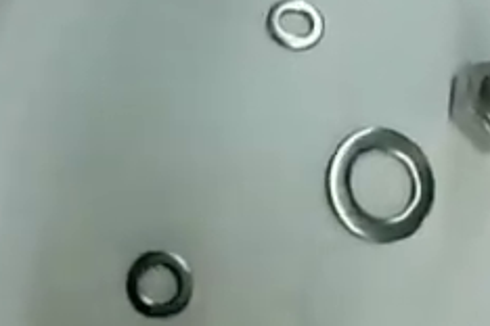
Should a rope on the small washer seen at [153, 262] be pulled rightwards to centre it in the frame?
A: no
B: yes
B
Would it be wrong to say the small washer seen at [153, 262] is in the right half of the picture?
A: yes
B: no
A
